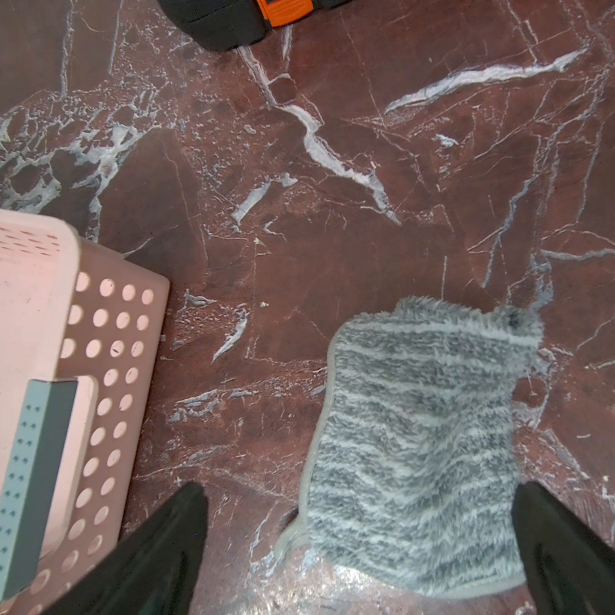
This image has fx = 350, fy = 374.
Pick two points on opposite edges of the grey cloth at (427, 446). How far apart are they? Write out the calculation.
Actual size ≈ 10.6 cm
Edges: (314, 434), (515, 456)
Size in pixels = sqrt((515 - 314)^2 + (456 - 434)^2) = 202 px
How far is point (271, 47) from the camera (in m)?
0.249
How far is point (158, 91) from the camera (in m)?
0.257
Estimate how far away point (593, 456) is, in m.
0.189
